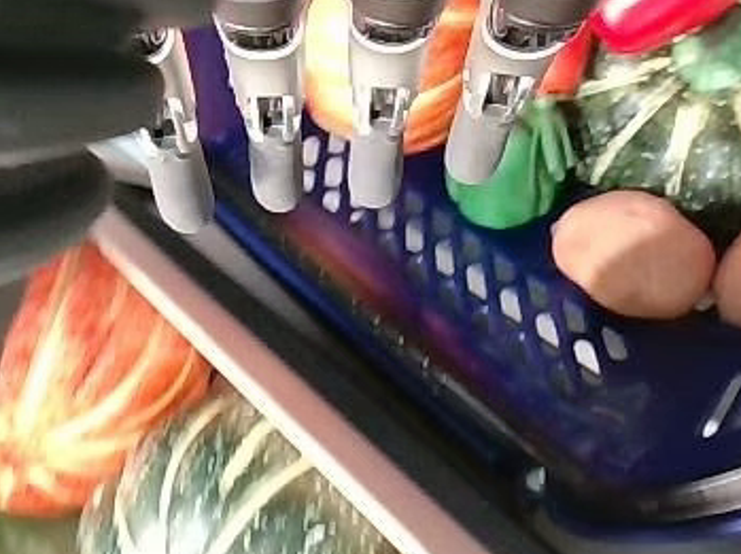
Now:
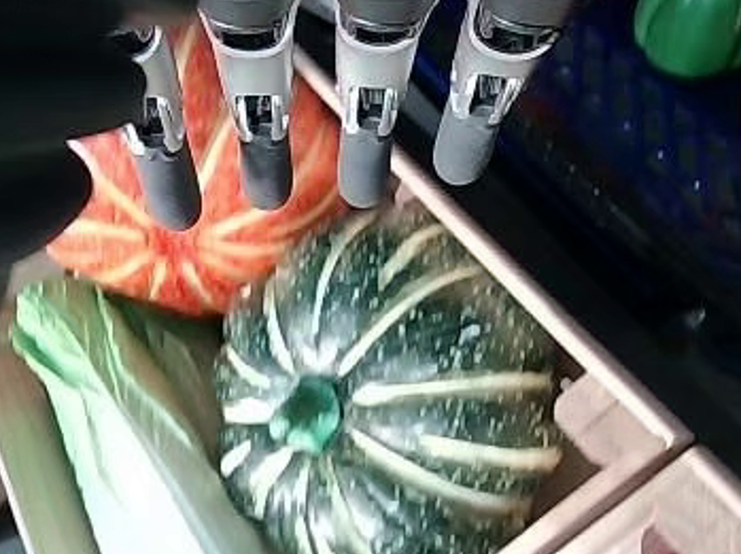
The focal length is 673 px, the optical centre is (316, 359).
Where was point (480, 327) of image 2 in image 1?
[325, 529]
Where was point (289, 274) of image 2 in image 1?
[133, 483]
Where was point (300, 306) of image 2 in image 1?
[146, 518]
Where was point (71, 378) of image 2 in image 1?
out of view
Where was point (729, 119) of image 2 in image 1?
[543, 265]
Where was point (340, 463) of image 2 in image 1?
out of view
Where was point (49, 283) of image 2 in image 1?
out of view
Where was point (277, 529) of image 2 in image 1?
out of view
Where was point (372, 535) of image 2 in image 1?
out of view
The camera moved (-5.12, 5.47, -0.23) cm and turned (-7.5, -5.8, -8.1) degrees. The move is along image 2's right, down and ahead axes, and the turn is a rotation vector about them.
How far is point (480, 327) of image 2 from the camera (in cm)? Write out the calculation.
In image 1: (325, 529)
Lens distortion: small
Corrected for the turn = (325, 529) rotated by (7.5, 5.8, 8.1) degrees = (375, 443)
Parallax in y = 443 - 327 = 116 px
Pixels from centre = 443 - 359 = 84 px
Depth = (focal length * move down - pixels from centre * move ahead) / parallax = (673 * 5.47 - 84 * (-0.23)) / 116 = (3681.31 - (-19.32)) / 116 = 3700.63 / 116 = 31.9 cm
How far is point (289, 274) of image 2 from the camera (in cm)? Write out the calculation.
In image 1: (133, 483)
Lens distortion: small
Corrected for the turn = (133, 483) rotated by (7.5, 5.8, 8.1) degrees = (197, 371)
Parallax in y = 371 - 274 = 97 px
Pixels from centre = 371 - 359 = 12 px
Depth = (focal length * move down - pixels from centre * move ahead) / parallax = (673 * 5.47 - 12 * (-0.23)) / 97 = (3681.31 - (-2.76)) / 97 = 3684.07 / 97 = 38.0 cm
